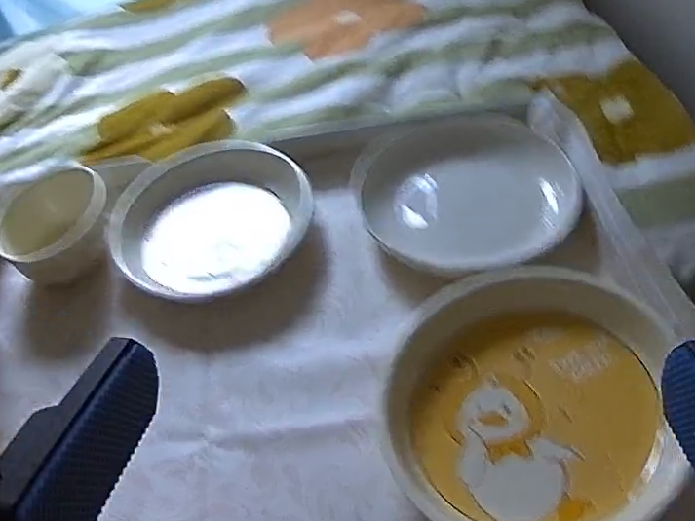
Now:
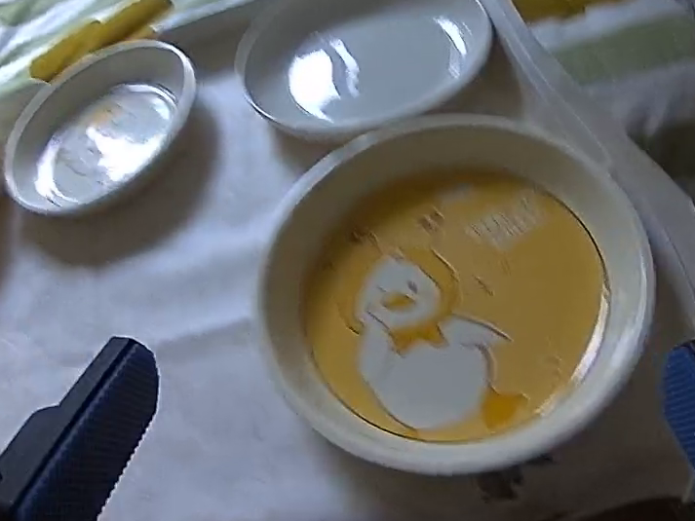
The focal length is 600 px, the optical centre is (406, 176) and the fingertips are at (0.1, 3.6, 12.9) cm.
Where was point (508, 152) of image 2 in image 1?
[589, 303]
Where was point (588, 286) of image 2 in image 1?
[647, 420]
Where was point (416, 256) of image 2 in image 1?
[510, 383]
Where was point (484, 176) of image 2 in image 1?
[569, 322]
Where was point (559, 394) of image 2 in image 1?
[619, 504]
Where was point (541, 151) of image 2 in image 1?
[617, 305]
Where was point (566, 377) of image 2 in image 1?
[626, 491]
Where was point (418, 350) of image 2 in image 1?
[509, 460]
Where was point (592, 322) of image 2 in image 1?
[649, 449]
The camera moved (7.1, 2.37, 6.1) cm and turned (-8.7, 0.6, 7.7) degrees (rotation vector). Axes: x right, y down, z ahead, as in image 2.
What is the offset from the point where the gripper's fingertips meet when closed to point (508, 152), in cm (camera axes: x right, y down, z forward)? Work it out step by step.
Same point in image 1: (589, 303)
Lens distortion: too large to triangulate
Depth by eye: about 33.6 cm
Right of the camera = (x - centre x) * depth / focal length = (508 - 406) * 33.6 / 600 = 5.7 cm
Down from the camera = (y - centre y) * depth / focal length = (152 - 176) * 33.6 / 600 = -1.3 cm
Offset = (right, down, depth) - fingertips = (5.7, -1.3, 33.6) - (0.1, 3.6, 12.9) = (5.6, -4.9, 20.7) cm
Between the fingers? no
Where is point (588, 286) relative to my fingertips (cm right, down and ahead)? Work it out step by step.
Same point in image 1: (647, 420)
Lens distortion: too large to triangulate
Depth by eye: about 29.0 cm
Right of the camera: about 9.2 cm
Down from the camera: about 5.6 cm
Offset = (right, down, depth) - fingertips = (9.2, 5.6, 29.0) - (0.1, 3.6, 12.9) = (9.1, 2.0, 16.1) cm
Between the fingers? no
